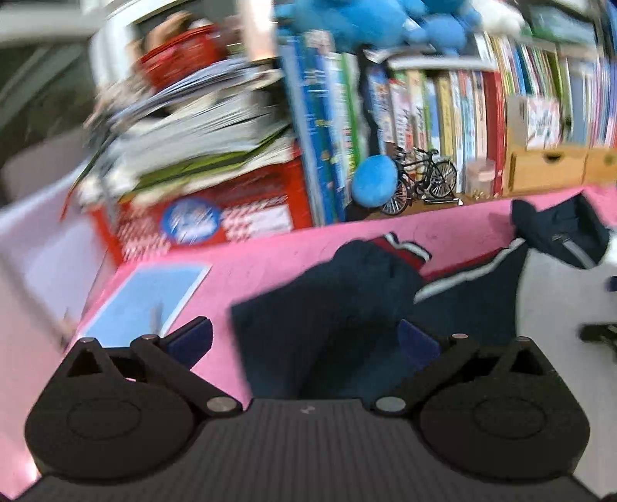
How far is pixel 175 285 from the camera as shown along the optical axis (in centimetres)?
37.1

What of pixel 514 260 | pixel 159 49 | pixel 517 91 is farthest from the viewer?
pixel 517 91

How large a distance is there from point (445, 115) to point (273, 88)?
282mm

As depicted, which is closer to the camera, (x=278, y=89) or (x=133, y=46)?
(x=278, y=89)

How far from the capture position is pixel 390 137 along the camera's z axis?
0.411 metres

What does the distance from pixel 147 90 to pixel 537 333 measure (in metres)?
0.607

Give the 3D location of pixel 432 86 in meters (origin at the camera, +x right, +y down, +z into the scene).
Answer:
(0.202, -0.262, 0.385)

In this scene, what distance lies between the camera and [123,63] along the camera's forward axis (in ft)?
1.458

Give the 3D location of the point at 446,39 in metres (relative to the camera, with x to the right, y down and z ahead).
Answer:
(0.221, -0.333, 0.330)

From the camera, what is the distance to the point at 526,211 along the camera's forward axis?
0.308 meters

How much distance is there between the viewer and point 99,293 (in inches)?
15.08

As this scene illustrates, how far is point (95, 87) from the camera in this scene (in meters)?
0.414

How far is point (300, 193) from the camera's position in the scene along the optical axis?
0.399 m

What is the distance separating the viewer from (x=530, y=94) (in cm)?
38.3

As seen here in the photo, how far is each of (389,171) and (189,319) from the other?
322mm

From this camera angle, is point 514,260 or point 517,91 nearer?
point 514,260

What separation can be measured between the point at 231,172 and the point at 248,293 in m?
0.142

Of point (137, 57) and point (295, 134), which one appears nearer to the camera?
point (295, 134)

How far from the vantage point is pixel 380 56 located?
1.116ft

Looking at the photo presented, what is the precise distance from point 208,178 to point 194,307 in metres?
0.154

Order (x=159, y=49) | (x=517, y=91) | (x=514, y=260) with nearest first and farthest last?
(x=514, y=260) < (x=159, y=49) < (x=517, y=91)

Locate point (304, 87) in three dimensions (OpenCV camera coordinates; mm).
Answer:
(-4, -211, 339)

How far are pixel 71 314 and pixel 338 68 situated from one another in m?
0.527
